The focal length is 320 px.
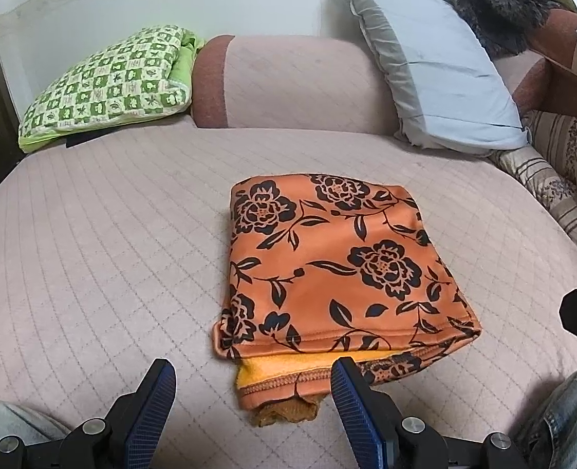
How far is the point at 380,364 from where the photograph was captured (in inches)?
12.04

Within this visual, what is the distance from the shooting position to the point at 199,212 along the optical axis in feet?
1.726

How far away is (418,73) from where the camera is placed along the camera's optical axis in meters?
0.729

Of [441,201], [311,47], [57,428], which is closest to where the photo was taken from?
[57,428]

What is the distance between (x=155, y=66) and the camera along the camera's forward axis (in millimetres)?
746

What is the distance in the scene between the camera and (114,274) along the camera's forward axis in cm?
42.0

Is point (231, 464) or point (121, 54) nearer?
point (231, 464)

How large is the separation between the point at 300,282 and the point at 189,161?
0.429 m

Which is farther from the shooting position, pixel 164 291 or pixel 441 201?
pixel 441 201

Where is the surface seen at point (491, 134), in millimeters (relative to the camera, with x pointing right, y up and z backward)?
(583, 303, -742)

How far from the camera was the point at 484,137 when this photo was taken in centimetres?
74.0

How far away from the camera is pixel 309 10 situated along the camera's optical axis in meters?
0.909

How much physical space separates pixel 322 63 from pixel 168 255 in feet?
2.335

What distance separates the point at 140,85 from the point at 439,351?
0.885 meters

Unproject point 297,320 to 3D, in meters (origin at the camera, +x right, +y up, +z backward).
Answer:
(0.011, -0.092, -0.337)

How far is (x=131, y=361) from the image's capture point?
0.325 metres

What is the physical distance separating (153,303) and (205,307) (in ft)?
0.237

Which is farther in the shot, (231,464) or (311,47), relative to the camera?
(311,47)

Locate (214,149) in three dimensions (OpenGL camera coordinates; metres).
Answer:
(-0.165, 0.200, -0.705)

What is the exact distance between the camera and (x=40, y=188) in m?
0.598

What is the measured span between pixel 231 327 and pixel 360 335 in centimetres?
14.2

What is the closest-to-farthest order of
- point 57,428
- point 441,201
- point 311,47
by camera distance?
point 57,428 < point 441,201 < point 311,47

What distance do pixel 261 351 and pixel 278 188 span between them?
0.240 m
